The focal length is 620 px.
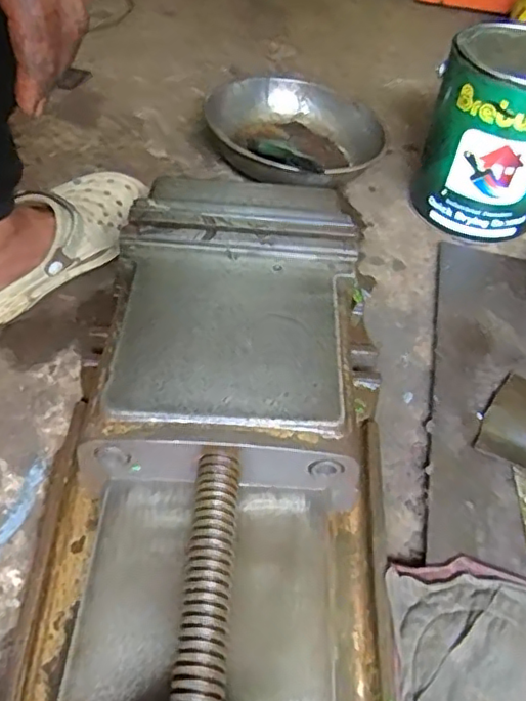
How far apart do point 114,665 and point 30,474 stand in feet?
0.683

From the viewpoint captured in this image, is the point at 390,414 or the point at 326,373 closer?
the point at 326,373

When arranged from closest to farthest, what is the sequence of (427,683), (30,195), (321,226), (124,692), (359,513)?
(124,692), (427,683), (359,513), (321,226), (30,195)

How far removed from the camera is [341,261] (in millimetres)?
522

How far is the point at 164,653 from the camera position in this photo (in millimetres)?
365

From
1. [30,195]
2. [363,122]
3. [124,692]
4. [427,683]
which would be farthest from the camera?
[363,122]

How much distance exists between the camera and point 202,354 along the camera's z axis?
17.44 inches

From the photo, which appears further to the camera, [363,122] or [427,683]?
[363,122]

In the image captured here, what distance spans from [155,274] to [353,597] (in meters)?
0.281

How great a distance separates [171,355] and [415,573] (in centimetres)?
24.2

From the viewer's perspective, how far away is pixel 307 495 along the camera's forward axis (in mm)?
435

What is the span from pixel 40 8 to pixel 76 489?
0.344 m

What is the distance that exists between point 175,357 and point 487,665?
0.294 meters

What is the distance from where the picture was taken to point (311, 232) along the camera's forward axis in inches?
21.26

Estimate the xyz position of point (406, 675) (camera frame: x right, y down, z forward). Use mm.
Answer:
(95, 213, 424)

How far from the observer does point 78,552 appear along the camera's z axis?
45.7cm

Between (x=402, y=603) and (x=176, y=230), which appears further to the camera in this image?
(x=176, y=230)

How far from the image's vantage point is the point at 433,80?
1076 mm

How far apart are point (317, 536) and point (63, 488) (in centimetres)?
19.7

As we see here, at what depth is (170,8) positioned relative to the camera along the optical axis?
1183mm

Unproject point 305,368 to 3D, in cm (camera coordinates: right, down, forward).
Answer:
(3.0, 1.2, 43.8)

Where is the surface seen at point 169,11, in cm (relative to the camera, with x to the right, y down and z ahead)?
(-18.4, -66.8, 118.4)

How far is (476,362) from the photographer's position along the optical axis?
0.617 m
